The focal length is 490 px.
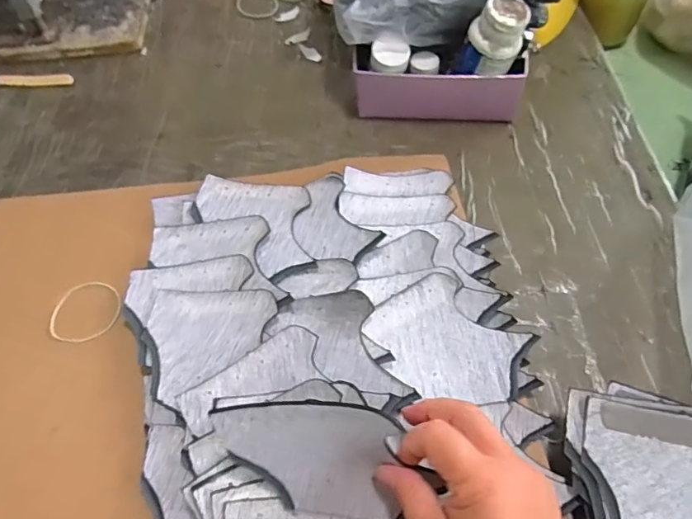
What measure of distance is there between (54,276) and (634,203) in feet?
1.712

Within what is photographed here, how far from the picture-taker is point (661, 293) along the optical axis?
401 millimetres

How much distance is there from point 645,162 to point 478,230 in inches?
7.53

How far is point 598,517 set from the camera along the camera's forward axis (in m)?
0.296

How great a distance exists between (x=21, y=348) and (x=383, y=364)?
289mm

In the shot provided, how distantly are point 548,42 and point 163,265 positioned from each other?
0.484 metres

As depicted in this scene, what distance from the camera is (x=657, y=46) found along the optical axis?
0.617 metres

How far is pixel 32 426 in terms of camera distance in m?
0.377

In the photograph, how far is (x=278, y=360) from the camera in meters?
0.357

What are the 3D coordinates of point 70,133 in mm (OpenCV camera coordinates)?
(-295, -135, 549)

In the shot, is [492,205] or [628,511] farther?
[492,205]

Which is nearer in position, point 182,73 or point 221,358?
point 221,358

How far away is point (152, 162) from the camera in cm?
51.7

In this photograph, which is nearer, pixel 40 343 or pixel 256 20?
pixel 40 343

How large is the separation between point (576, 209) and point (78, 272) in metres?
0.450

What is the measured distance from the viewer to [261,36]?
2.021ft

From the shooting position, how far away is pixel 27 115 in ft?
1.866

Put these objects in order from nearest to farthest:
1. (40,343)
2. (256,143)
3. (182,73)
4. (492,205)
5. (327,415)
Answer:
(327,415), (40,343), (492,205), (256,143), (182,73)

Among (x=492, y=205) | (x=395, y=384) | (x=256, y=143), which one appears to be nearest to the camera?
(x=395, y=384)

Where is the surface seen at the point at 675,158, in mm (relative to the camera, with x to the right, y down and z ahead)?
(365, -111, 533)

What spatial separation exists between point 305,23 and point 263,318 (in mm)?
416

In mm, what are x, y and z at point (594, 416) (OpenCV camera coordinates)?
(164, 104, 316)

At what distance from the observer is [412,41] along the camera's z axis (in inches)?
18.42
